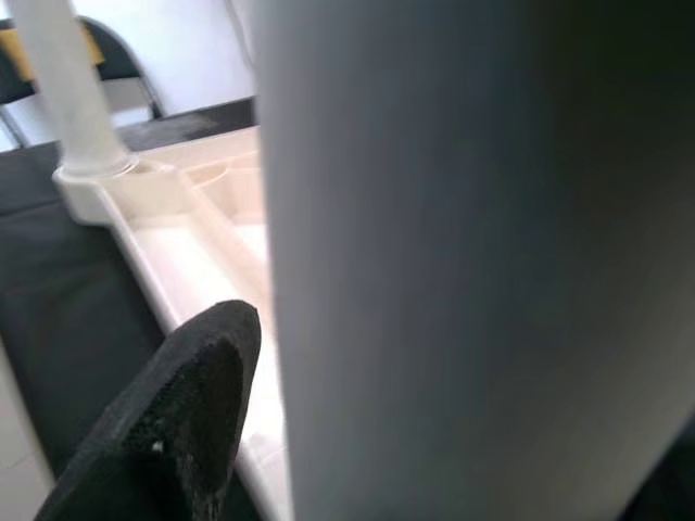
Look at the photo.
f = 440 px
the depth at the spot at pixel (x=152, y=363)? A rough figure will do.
7 cm

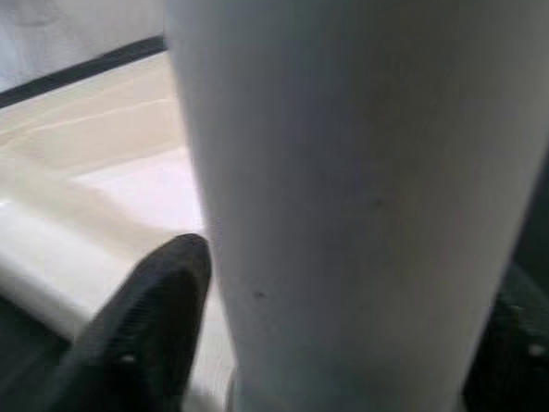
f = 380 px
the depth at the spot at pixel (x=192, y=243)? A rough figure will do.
9 cm

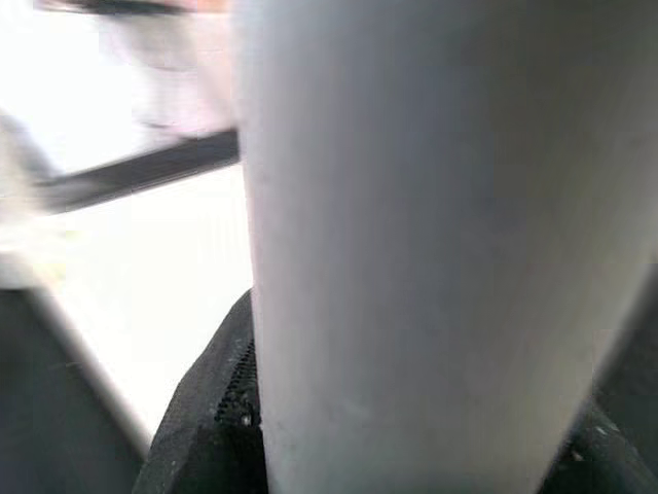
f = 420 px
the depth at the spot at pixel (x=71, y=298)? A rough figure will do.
27 cm

